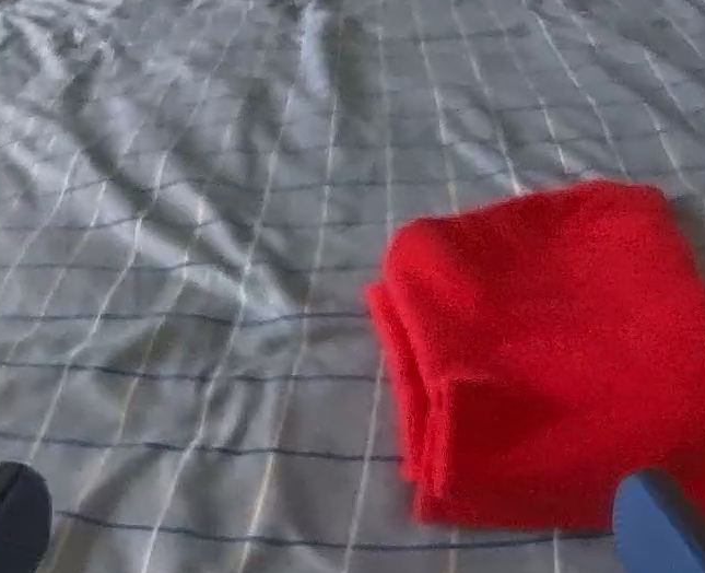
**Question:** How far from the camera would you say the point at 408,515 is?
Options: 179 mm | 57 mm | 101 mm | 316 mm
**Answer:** 316 mm

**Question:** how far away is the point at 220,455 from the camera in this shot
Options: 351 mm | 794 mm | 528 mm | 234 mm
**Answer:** 351 mm

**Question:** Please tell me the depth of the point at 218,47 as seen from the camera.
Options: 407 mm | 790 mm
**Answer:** 790 mm

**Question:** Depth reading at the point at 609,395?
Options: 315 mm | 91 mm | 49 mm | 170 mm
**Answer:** 315 mm

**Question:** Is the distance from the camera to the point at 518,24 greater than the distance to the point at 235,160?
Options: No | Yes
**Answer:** Yes

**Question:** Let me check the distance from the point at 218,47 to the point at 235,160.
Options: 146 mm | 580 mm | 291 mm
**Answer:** 291 mm

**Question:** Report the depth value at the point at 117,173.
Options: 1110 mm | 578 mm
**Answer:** 578 mm

